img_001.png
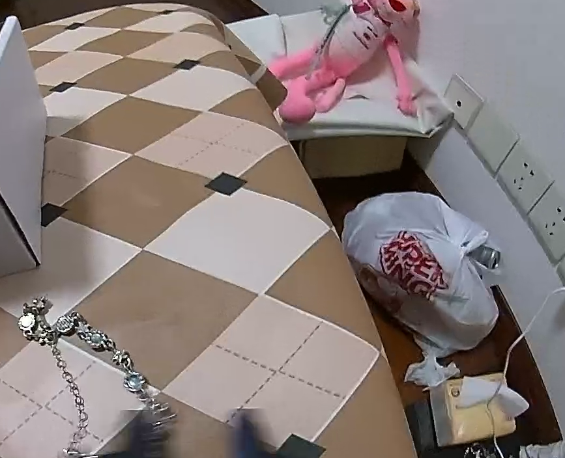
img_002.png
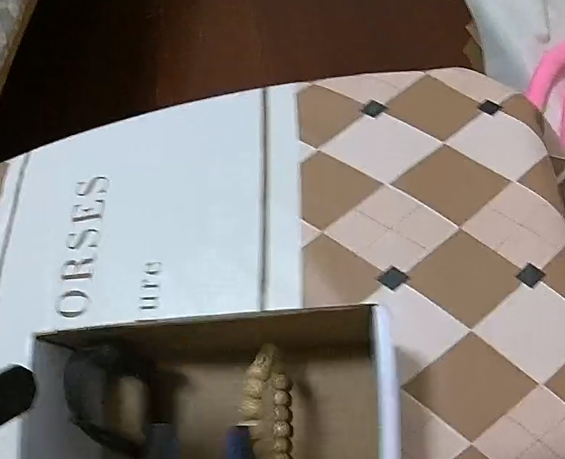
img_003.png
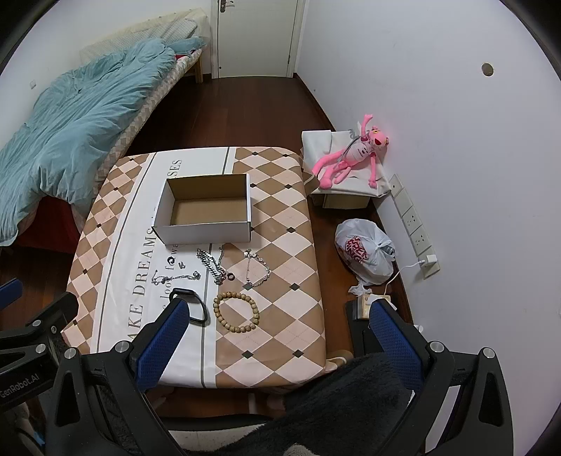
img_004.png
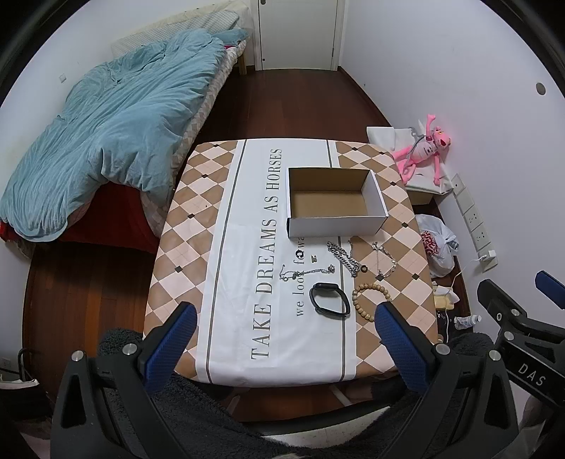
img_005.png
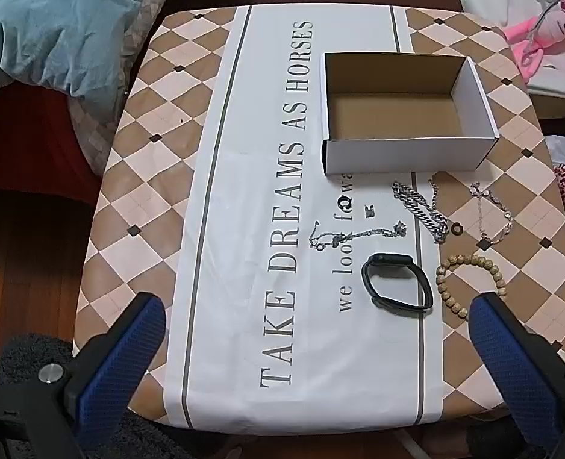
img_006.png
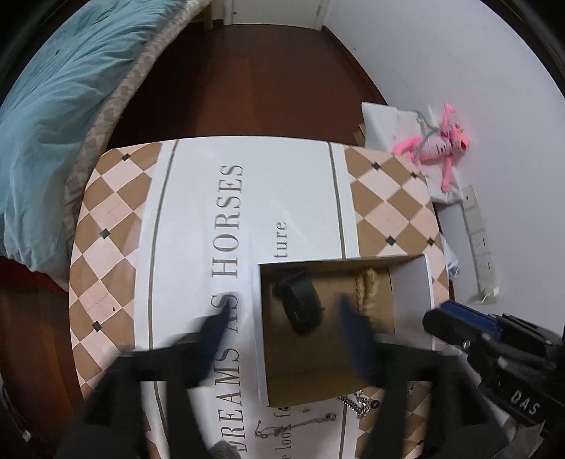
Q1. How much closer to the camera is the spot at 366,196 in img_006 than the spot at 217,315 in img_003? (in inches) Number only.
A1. 2.2

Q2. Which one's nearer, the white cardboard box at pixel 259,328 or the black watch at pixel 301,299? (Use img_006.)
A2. white cardboard box

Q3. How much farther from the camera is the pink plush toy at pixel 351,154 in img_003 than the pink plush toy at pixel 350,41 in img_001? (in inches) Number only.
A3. 7.2

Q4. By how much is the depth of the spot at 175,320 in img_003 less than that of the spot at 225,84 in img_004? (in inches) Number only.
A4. 64.0

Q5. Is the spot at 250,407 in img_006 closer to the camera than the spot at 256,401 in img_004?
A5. Yes

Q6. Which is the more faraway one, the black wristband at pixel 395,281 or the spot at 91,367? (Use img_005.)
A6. black wristband at pixel 395,281

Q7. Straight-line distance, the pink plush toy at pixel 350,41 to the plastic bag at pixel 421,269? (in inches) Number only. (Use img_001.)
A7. 18.2

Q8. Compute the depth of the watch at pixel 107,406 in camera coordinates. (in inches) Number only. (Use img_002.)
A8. 8.2

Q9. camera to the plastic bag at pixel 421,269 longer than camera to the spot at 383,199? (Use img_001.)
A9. No

